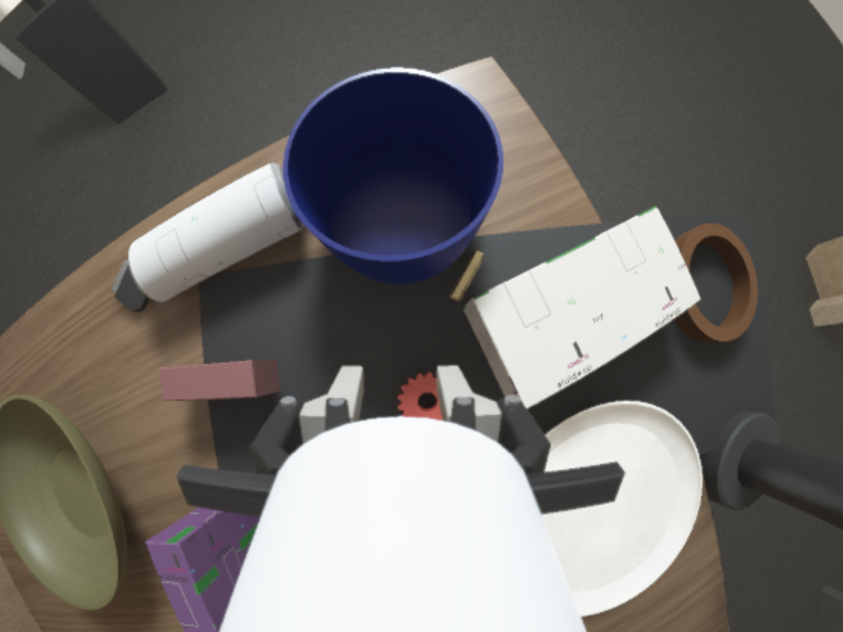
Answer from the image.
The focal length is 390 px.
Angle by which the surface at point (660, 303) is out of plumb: 90 deg
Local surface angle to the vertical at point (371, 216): 90 deg
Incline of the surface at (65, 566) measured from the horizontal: 45 deg
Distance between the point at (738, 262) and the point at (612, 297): 6.6 in
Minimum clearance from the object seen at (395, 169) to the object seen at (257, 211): 0.4 in
